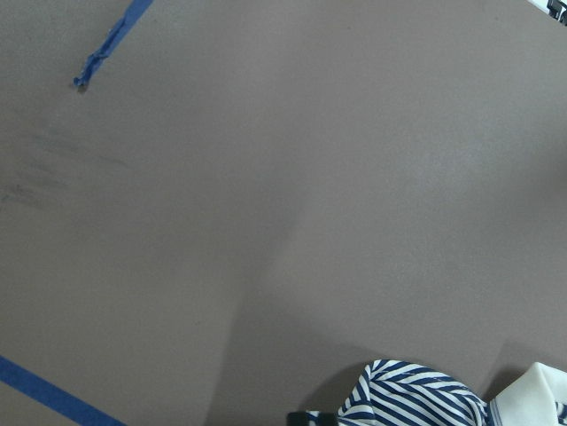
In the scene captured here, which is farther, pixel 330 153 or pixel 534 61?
pixel 534 61

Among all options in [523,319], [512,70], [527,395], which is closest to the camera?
[527,395]

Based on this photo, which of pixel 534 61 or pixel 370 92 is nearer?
pixel 370 92

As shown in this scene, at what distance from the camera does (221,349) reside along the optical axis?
0.748ft

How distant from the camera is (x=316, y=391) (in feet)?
0.764

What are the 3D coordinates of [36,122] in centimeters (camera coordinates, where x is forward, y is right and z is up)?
(23.6, -14.2, 5.4)

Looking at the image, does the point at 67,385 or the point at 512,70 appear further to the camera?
the point at 512,70

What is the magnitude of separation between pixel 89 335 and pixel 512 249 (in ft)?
0.874

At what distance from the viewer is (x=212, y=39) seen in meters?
0.268

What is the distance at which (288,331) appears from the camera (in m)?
0.237

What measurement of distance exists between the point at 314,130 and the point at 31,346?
0.662 feet

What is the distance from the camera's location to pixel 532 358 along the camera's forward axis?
0.262 meters

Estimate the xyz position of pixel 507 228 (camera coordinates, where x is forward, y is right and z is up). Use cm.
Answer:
(28.0, 15.2, -0.9)

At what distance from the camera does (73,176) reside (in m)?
0.233

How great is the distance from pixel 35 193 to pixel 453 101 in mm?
275

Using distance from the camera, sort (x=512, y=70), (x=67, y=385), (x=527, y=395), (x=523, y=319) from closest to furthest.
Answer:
(x=67, y=385) → (x=527, y=395) → (x=523, y=319) → (x=512, y=70)

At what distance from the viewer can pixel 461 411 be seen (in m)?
0.238

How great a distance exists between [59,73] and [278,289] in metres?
0.182

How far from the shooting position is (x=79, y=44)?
251 mm

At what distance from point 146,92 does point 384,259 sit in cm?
17.9

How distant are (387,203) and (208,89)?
5.34 inches

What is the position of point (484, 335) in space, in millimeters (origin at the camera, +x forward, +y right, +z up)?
(259, 126, -76)

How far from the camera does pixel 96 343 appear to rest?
0.710ft
